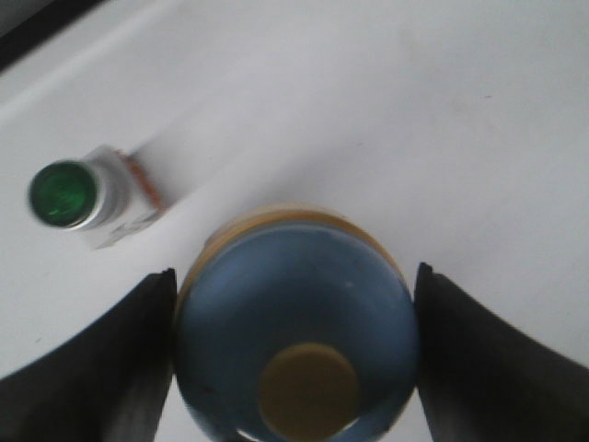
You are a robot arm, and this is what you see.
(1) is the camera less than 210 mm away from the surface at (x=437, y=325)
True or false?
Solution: True
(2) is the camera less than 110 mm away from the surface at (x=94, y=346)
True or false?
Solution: True
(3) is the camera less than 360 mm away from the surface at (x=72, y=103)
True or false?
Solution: True
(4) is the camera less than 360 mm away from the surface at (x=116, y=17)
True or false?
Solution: True
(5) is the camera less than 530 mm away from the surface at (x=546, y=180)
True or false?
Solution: True
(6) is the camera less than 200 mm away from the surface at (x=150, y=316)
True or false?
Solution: True
